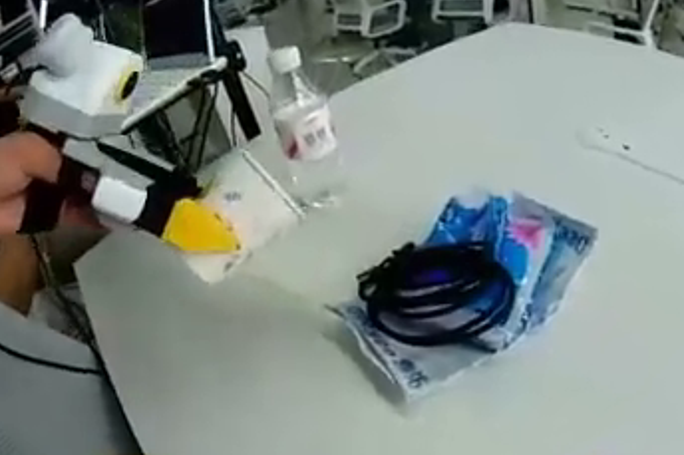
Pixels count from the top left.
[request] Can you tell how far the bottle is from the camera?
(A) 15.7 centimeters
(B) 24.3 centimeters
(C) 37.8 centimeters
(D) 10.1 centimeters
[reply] C
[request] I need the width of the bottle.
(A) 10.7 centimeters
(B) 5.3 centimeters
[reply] B
